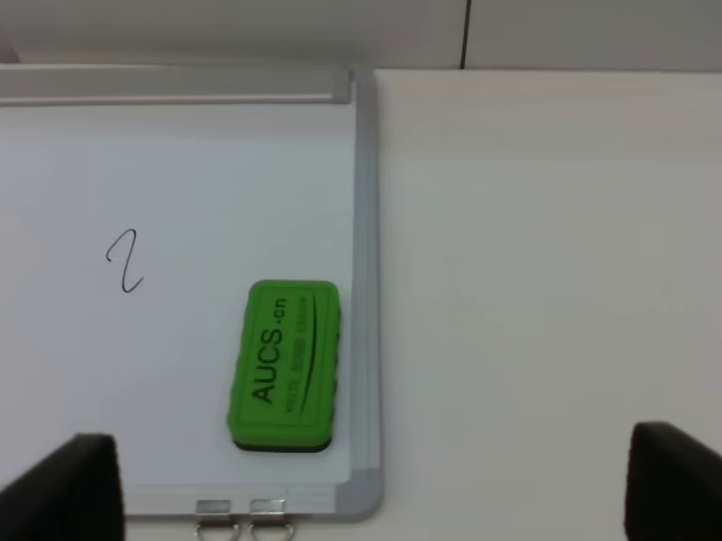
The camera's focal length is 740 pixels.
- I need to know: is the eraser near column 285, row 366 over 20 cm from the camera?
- Yes.
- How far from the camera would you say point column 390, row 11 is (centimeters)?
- About 62.4 cm.
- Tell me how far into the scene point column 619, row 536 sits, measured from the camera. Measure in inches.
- About 15.6 in.
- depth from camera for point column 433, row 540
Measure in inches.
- About 15.6 in.
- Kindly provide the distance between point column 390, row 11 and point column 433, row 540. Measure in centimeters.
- About 42.7 cm.
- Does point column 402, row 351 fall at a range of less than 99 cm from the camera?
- Yes.
